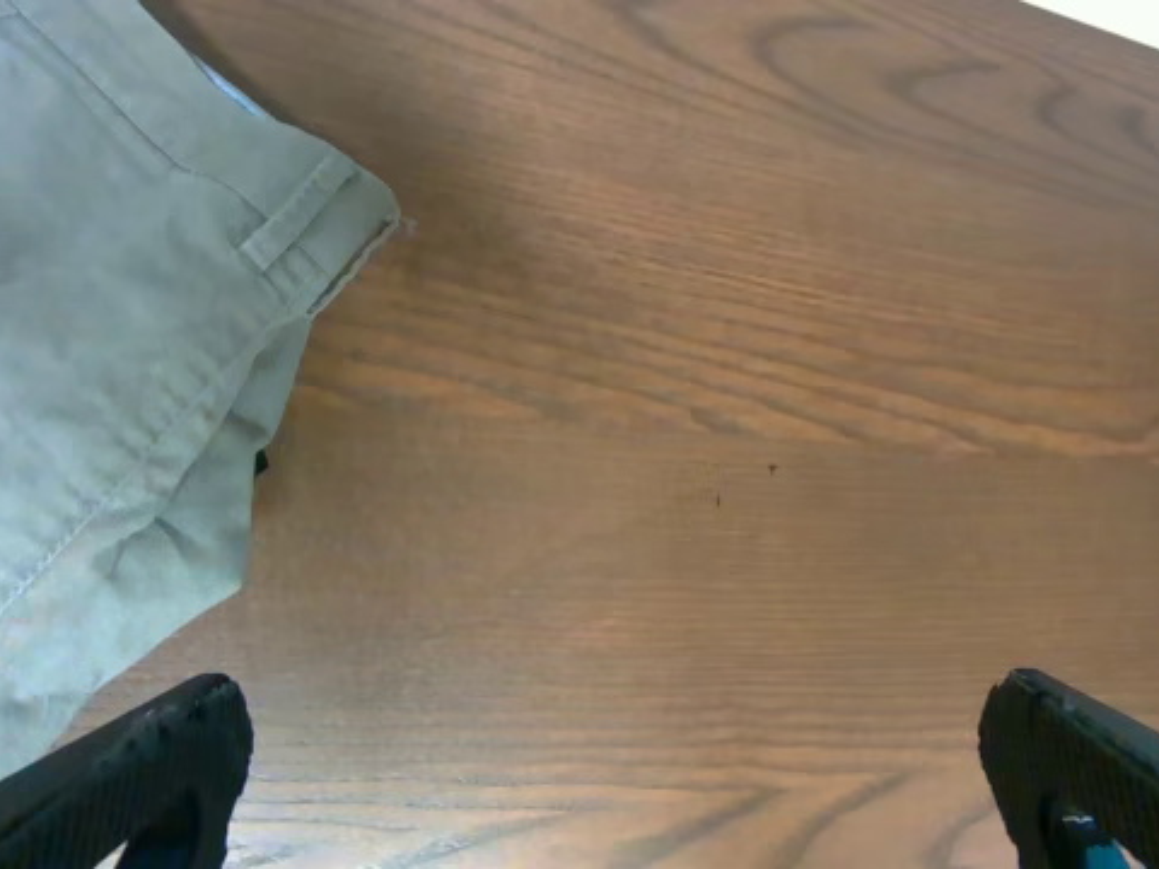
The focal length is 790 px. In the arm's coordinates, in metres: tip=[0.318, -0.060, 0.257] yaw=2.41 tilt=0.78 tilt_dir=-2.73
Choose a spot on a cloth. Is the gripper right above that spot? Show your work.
Cloth: pixel (107, 232)
Where the gripper would land: (377, 645)
Offset right in the picture ≈ -0.096 m
Offset up in the picture ≈ 0.119 m
Picture right, in the arm's axes = (cos(yaw), sin(yaw)) = (cos(2.41), sin(2.41)) = (-0.744, 0.668)
Picture up, in the arm's axes = (-sin(yaw), cos(yaw)) = (-0.668, -0.744)
Move = offset right × picture right + offset up × picture up = -0.096 × (-0.744, 0.668) + 0.119 × (-0.668, -0.744) = (-0.008, -0.153) m
Goal = tip + move = (0.318, -0.060) + (-0.008, -0.153) = (0.310, -0.213) m
Length of the move = √((-0.008)² + (-0.153)²) = 0.153 m
Lined up (within 0.02 m)? 0.153 ≥ 0.02, so no
